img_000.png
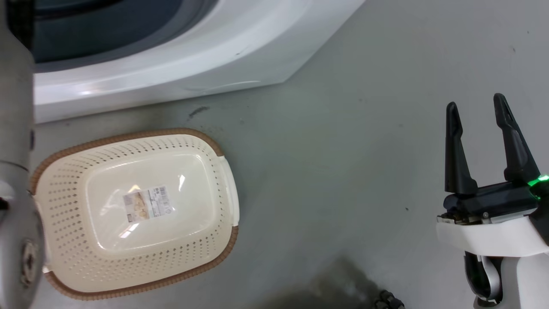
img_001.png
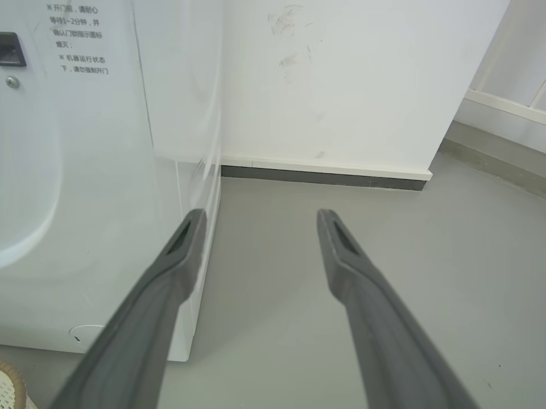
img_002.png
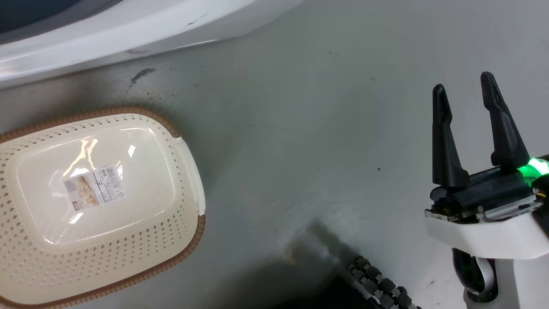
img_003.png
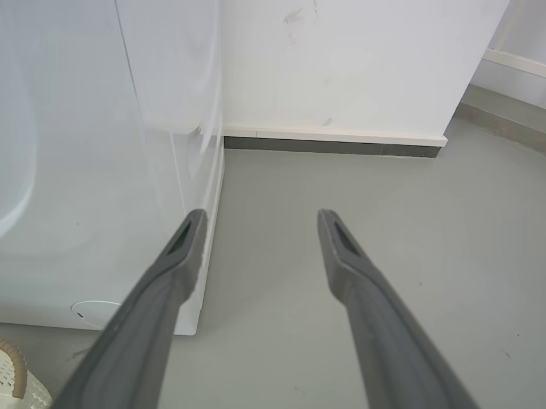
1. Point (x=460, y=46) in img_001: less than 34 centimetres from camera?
no
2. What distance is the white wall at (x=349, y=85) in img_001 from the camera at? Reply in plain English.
That's 77.5 centimetres.
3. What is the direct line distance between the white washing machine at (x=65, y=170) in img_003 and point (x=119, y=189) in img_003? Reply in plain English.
That's roughly 4.1 centimetres.
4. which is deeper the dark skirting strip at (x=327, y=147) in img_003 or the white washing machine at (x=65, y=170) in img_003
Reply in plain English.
the dark skirting strip
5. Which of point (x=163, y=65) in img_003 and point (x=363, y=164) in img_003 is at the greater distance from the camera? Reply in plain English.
Point (x=363, y=164) in img_003 is deeper.
